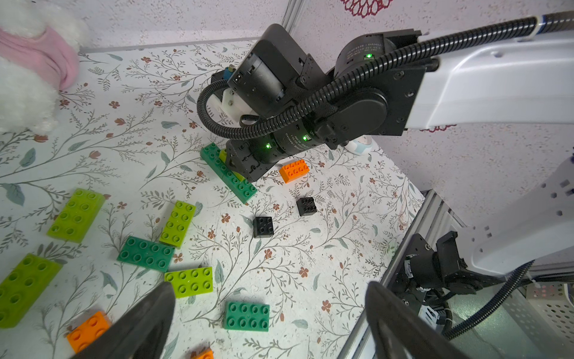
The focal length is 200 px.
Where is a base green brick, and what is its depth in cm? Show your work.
Pixel: (244, 190)
Endpoints: (204, 147), (250, 197)
Apparent size = √((250 − 204)² + (197 − 147)²) = 68 px
Physical size ≈ 12.6 cm
Depth = focal length × physical size ÷ apparent size = 200 × 12.6 ÷ 68 = 37.1 cm
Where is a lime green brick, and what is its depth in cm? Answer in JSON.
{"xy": [72, 223], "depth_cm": 26.6}
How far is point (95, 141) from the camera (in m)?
0.34
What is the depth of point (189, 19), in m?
0.55
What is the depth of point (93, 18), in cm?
42.3
